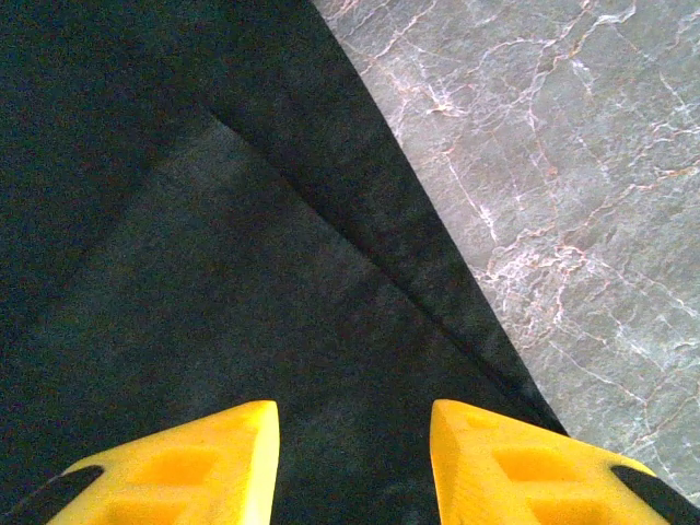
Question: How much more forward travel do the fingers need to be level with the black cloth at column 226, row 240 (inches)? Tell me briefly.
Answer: 2.4 inches along the approach axis.

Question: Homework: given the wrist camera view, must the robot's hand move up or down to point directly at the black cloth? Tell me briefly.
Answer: Up, in the camera frame.

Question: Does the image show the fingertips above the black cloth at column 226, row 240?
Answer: No.

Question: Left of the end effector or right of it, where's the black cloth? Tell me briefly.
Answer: Left for the black cloth.

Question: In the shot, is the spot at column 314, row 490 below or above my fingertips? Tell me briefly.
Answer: In the shot, the spot at column 314, row 490 is below the fingertips.

